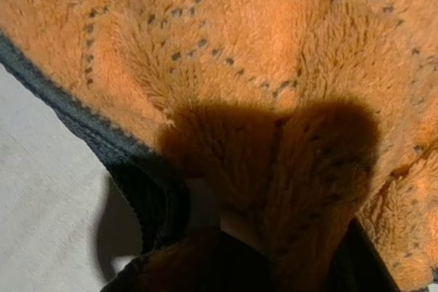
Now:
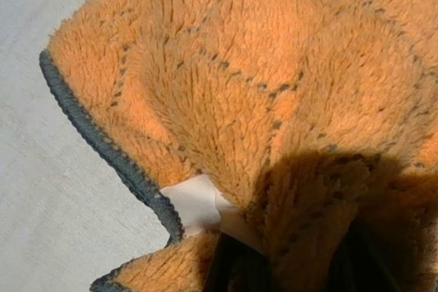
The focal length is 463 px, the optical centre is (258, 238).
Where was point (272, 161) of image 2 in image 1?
moved
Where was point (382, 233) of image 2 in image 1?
moved
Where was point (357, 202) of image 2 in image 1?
on the gripper
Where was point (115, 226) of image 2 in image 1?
out of view
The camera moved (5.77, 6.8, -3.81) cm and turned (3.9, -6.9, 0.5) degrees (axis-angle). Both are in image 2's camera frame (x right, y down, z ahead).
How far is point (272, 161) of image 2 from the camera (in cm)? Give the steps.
In image 1: it moved, so can't triangulate
Depth ≈ 10.5 cm
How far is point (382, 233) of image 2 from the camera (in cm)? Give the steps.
In image 1: it moved, so can't triangulate
Depth ≈ 11.7 cm
